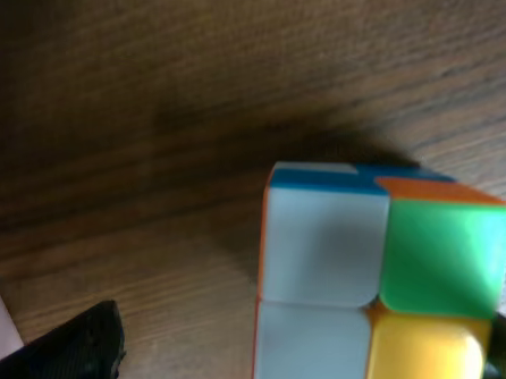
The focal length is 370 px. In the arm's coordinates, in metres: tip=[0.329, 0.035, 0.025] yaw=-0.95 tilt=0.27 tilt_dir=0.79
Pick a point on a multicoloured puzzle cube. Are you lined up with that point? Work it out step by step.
Multicoloured puzzle cube: at (386, 238)
Where the gripper would land: (279, 321)
Gap right in the image ≈ 0.023 m
Gap up in the image ≈ 0.027 m
Image right, in the arm's axes = (cos(yaw), sin(yaw)) = (cos(-0.95), sin(-0.95)) = (0.582, -0.813)
Image up, in the arm's axes = (-sin(yaw), cos(yaw)) = (0.813, 0.582)
Move = gap right × image right + gap up × image up = 0.023 × (0.582, -0.813) + 0.027 × (0.813, 0.582) = (0.035, -0.003) m
Target = tip + move = (0.329, 0.035) + (0.035, -0.003) = (0.364, 0.032) m
Length of the move = √(0.035² + (-0.003)²) = 0.035 m
Lined up (within 0.02 m)? 0.035 ≥ 0.02, so no
